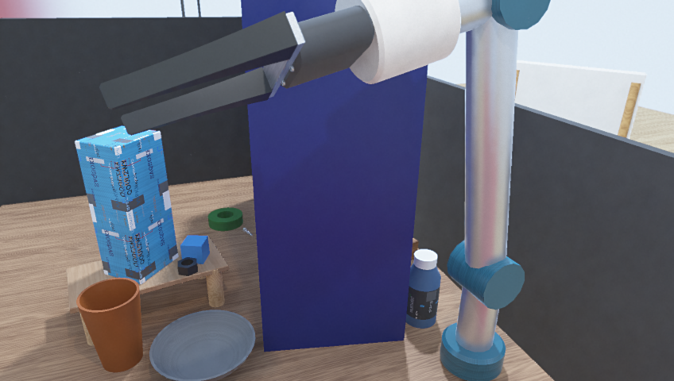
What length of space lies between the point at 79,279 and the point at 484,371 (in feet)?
1.759

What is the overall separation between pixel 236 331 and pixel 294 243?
0.539ft

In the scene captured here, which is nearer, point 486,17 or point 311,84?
point 486,17

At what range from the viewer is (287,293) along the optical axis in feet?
1.844

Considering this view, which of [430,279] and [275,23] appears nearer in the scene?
[275,23]

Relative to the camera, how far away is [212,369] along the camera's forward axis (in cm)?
56.0

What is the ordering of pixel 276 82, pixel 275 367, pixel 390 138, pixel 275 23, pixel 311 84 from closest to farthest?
pixel 275 23 → pixel 276 82 → pixel 311 84 → pixel 390 138 → pixel 275 367

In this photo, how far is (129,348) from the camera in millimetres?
551

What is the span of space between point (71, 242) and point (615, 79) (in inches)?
62.65

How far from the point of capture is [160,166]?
61.3 cm

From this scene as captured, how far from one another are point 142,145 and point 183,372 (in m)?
0.282

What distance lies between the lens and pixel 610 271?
2.439 feet

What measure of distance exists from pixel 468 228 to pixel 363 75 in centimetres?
21.7

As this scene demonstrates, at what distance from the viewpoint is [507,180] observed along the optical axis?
0.458 m

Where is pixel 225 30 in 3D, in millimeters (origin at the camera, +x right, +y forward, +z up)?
(-242, 1003, 347)

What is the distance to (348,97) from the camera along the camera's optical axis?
476 millimetres

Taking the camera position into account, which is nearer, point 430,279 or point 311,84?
point 311,84

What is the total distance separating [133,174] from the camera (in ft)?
1.876

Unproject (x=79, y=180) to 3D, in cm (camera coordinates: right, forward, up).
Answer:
(-56.5, 101.6, 2.2)

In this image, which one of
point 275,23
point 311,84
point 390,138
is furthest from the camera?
point 390,138

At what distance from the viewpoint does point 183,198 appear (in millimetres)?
1026

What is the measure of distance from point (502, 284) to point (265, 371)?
0.977 ft

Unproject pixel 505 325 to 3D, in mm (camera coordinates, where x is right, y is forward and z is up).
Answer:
(369, 1016, -296)
